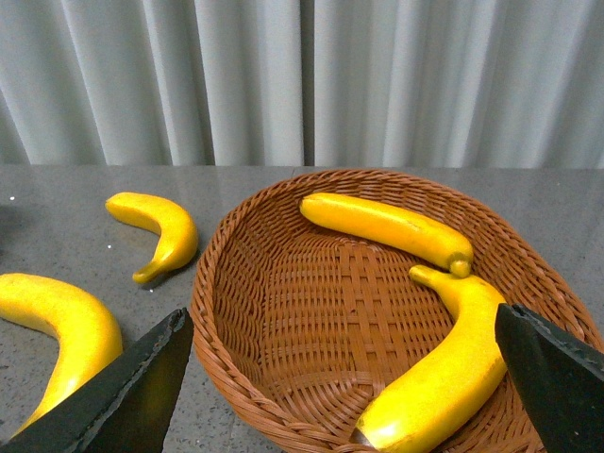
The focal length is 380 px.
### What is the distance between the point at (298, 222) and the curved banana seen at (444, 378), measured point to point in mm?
241

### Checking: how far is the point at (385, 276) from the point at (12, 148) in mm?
708

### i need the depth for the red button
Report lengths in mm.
not in this picture

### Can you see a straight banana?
yep

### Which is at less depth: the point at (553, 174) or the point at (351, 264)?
point at (351, 264)

